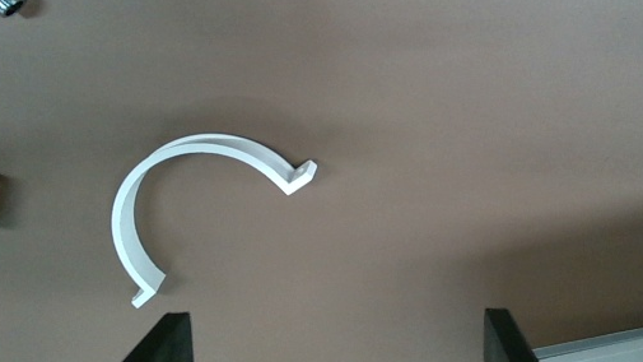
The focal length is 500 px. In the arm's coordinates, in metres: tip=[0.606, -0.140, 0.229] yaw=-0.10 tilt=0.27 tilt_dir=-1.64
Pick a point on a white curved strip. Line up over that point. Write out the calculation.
White curved strip: at (236, 147)
Where the gripper would land: (354, 109)
Gap right in the image ≈ -0.091 m
Gap up in the image ≈ -0.024 m
Image right, in the arm's axes = (cos(yaw), sin(yaw)) = (cos(-0.10), sin(-0.10)) = (0.995, -0.100)
Image up, in the arm's axes = (-sin(yaw), cos(yaw)) = (0.100, 0.995)
Move = gap right × image right + gap up × image up = -0.091 × (0.995, -0.100) + (-0.024) × (0.100, 0.995) = (-0.093, -0.015) m
New position = tip + move = (0.606, -0.140) + (-0.093, -0.015) = (0.513, -0.155) m
Distance to move = √((-0.093)² + (-0.015)²) = 0.094 m
Lined up to begin with (within 0.02 m)? 0.094 ≥ 0.02, so no
